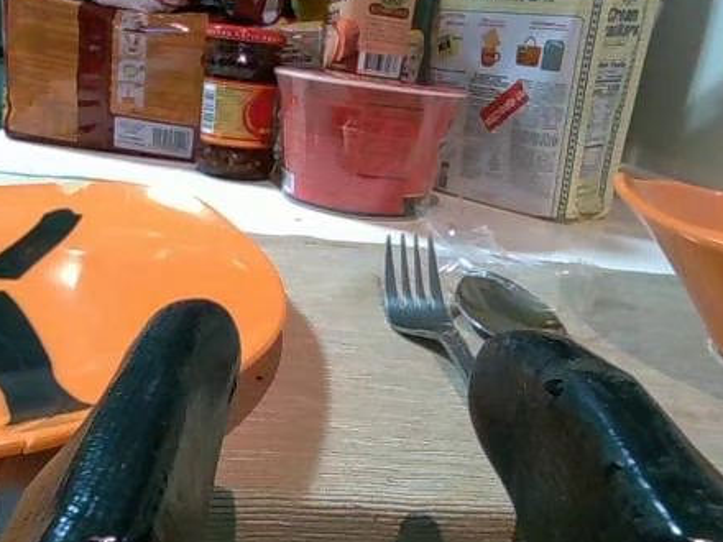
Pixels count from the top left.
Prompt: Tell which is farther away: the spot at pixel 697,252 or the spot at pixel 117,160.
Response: the spot at pixel 117,160

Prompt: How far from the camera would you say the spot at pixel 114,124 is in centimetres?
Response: 54.0 centimetres

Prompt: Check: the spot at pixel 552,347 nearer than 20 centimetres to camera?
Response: yes

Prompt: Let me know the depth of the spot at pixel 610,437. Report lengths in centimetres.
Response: 7.0 centimetres

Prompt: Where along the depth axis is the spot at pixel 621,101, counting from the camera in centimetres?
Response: 51.9 centimetres

